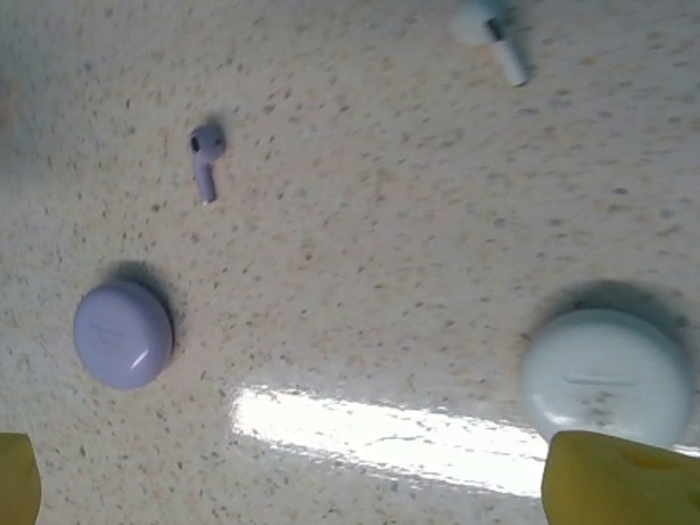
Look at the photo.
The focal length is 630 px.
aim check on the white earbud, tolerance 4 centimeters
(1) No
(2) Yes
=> (1) No
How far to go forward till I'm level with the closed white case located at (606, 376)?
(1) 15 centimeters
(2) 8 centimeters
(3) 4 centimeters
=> (2) 8 centimeters
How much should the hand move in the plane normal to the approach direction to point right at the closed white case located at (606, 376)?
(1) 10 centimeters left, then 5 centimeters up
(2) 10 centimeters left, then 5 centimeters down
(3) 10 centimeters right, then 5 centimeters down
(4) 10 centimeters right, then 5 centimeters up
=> (3) 10 centimeters right, then 5 centimeters down
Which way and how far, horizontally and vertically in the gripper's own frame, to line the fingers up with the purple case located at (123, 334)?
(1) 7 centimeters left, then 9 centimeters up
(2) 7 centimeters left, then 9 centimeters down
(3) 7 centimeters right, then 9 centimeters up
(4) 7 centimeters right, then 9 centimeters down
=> (2) 7 centimeters left, then 9 centimeters down
